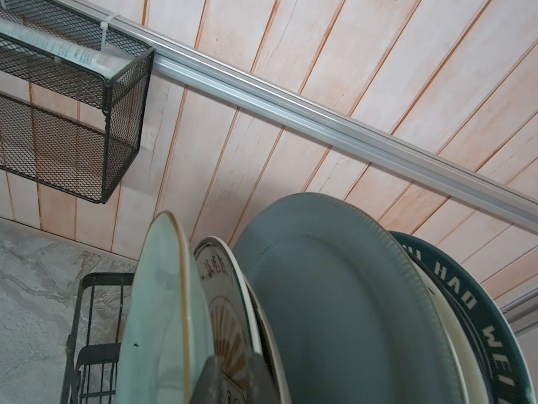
(1) How far am I from the plate at (x=347, y=305), measured at the fingertips? Answer in a sentence.
Solution: I'd put it at 110 millimeters.
